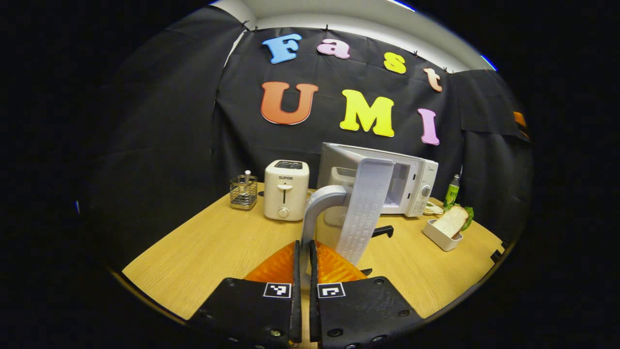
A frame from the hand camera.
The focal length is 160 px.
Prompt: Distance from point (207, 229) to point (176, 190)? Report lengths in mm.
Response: around 450 mm

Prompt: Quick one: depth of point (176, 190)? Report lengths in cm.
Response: around 53.1 cm

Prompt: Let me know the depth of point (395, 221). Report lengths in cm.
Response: around 44.6 cm

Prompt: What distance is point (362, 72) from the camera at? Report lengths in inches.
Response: around 28.2 in

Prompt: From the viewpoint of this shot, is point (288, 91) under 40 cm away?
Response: no

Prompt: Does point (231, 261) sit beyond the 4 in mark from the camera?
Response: yes

